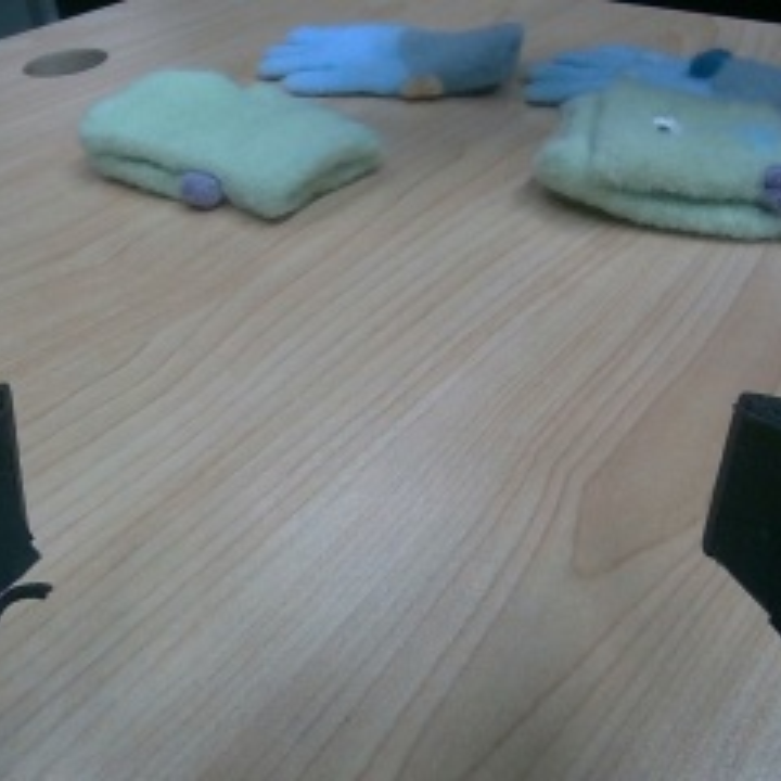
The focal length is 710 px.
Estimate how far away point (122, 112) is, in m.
0.282
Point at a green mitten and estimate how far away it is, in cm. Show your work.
Pixel: (206, 138)
Opposite edges: (90, 112), (359, 175)
Size in the image = √((359 - 90)² + (175 - 112)²) = 276 px
Actual size ≈ 11.1 cm
Distance = focal length · actual size / size in the image = 710 · 11.1 / 276 = 28.6 cm
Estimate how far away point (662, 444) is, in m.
0.164
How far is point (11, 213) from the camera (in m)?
0.276
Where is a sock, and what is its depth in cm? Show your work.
Pixel: (388, 60)
Opposite edges: (261, 61), (515, 61)
Size in the image = 515 - 261 = 254 px
Actual size ≈ 12.7 cm
Distance = focal length · actual size / size in the image = 710 · 12.7 / 254 = 35.5 cm
